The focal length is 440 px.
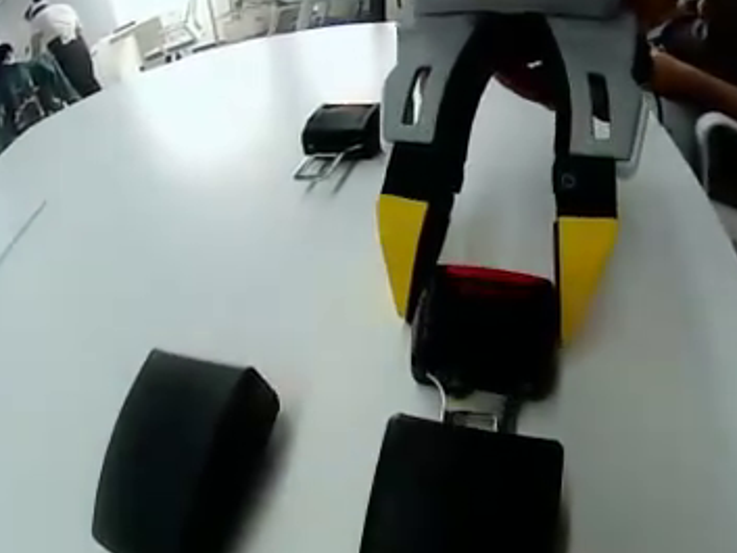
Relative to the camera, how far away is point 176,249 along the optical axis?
239mm

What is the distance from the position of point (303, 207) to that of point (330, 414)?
129mm

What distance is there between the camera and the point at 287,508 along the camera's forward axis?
0.13 meters

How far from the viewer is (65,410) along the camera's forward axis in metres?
0.17

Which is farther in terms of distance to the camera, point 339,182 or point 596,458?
point 339,182

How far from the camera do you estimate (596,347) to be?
155 millimetres

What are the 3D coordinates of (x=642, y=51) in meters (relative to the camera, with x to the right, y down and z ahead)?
(0.093, -0.093, 0.128)

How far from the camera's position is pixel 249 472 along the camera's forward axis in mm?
135

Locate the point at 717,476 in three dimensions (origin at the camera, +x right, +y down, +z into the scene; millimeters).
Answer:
(123, 64, 109)

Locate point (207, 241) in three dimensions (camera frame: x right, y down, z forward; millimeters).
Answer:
(-89, -24, 237)

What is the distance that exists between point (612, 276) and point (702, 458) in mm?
92

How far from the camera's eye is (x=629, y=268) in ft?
0.60

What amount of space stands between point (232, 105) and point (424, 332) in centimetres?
35.0

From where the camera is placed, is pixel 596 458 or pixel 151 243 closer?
pixel 596 458

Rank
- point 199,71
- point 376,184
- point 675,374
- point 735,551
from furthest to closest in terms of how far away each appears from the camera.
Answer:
point 199,71
point 376,184
point 675,374
point 735,551

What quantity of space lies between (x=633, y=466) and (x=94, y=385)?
0.23 metres

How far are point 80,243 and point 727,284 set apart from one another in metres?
0.40

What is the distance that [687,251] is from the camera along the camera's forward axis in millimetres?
189

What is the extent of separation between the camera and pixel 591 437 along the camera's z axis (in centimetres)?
12.9

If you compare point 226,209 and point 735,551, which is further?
point 226,209

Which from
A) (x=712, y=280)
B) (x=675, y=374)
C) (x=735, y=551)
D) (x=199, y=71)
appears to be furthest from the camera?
(x=199, y=71)

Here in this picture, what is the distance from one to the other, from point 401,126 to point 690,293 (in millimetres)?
149

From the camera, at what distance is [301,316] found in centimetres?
18.6
